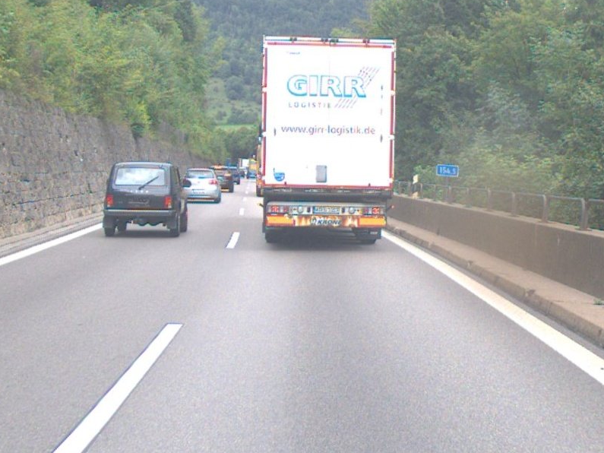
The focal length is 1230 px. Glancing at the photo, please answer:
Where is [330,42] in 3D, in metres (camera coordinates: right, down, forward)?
(0.54, -3.28, 22.84)

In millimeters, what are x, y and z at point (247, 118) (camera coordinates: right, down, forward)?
(-1007, -1906, 22816)

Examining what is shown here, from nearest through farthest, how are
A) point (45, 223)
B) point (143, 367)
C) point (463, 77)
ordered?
point (143, 367) → point (45, 223) → point (463, 77)

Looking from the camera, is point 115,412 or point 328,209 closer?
point 115,412

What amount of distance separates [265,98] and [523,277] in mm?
7962

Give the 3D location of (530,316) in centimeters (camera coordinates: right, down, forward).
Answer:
(248, 93, 1328)

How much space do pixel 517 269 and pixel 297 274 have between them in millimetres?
3247

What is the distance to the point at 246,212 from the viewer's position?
42.8m

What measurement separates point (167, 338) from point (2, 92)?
18.2 m

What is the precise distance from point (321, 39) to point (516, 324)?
433 inches

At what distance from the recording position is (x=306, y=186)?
2284cm

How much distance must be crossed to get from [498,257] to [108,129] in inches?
1144

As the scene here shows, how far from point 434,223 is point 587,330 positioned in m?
18.0

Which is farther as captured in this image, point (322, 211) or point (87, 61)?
point (87, 61)

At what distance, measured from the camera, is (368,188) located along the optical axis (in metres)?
22.8

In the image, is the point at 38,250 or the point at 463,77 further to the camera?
the point at 463,77

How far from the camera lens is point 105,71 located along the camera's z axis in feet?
150

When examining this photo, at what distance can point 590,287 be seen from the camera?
1473 centimetres

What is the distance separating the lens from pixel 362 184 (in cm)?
2298

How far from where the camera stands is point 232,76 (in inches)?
892

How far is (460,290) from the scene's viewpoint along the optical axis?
16112mm

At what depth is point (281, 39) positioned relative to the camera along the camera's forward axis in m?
22.7

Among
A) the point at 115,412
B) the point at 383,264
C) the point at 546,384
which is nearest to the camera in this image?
the point at 115,412
